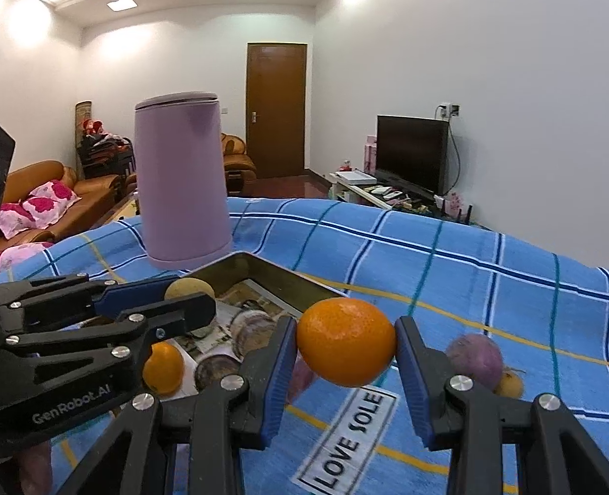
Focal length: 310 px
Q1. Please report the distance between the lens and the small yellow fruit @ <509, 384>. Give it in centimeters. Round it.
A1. 17 centimeters or so.

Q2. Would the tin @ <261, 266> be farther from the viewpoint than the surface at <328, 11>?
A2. No.

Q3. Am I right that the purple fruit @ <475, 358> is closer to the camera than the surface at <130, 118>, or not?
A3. Yes.

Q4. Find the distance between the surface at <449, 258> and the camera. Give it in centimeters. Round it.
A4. Its depth is about 32 centimeters.

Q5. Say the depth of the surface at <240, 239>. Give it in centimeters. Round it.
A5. Its depth is about 47 centimeters.

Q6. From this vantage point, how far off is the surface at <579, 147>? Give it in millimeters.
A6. Approximately 808 millimeters.

